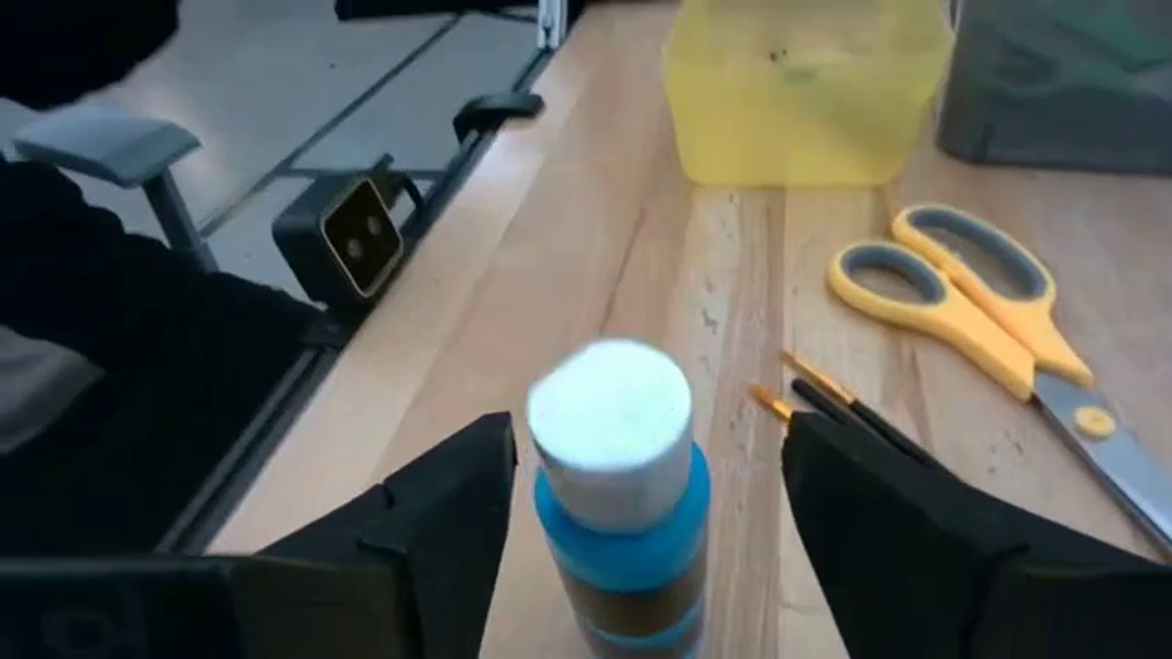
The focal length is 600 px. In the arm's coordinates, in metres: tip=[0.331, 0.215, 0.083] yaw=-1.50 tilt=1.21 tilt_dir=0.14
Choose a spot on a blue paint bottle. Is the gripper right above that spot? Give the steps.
Blue paint bottle: pixel (610, 495)
Where the gripper would land: (647, 435)
Error right in the picture ≈ -0.005 m
Error up in the picture ≈ -0.018 m
Picture right, in the arm's axes = (cos(yaw), sin(yaw)) = (cos(-1.50), sin(-1.50)) = (0.071, -0.997)
Picture up, in the arm's axes = (-sin(yaw), cos(yaw)) = (0.997, 0.071)
Move = error right × picture right + error up × picture up = -0.005 × (0.071, -0.997) + (-0.018) × (0.997, 0.071) = (-0.018, 0.004) m
Goal = tip + move = (0.331, 0.215) + (-0.018, 0.004) = (0.313, 0.219) m
Distance to move = √((-0.018)² + 0.004²) = 0.018 m
Lined up (within 0.02 m)? 0.018 < 0.02, so yes
